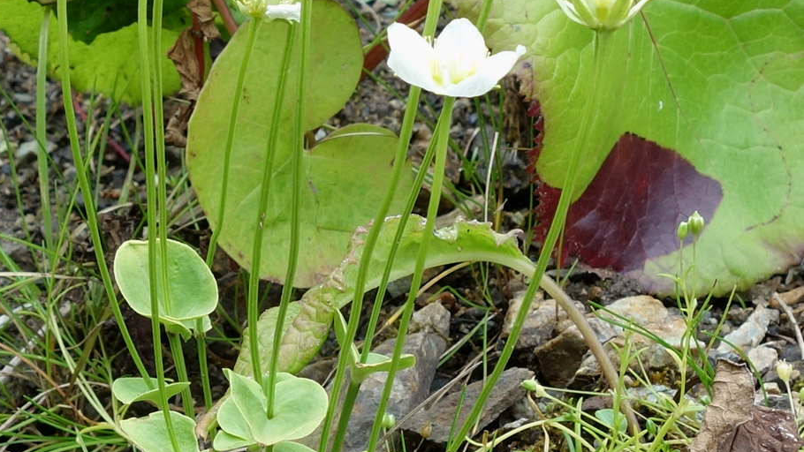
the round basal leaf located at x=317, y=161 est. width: 55 mm.
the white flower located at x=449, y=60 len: 23 mm.
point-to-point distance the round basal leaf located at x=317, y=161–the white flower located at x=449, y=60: 123 mm.
